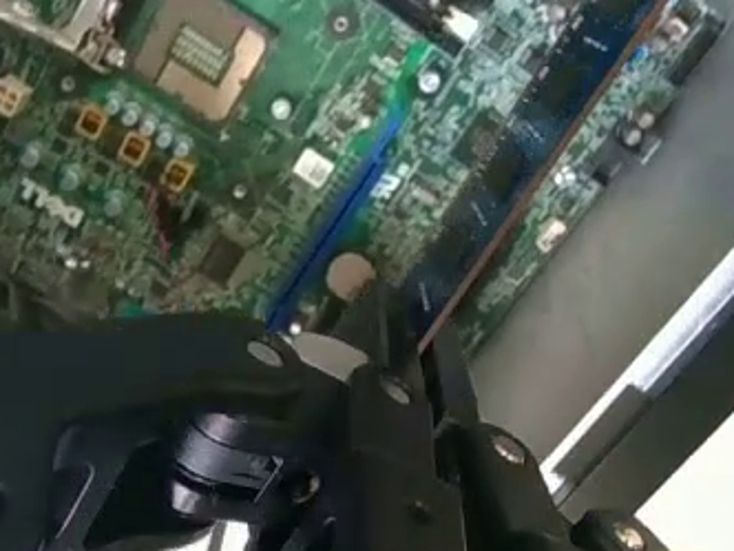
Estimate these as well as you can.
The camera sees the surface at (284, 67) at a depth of 0.339m.
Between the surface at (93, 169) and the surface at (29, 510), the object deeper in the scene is the surface at (93, 169).
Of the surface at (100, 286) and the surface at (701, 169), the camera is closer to the surface at (701, 169).
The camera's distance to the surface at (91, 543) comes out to 0.093m.
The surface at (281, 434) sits 0.108m from the camera.
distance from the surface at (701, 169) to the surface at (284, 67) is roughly 0.155m
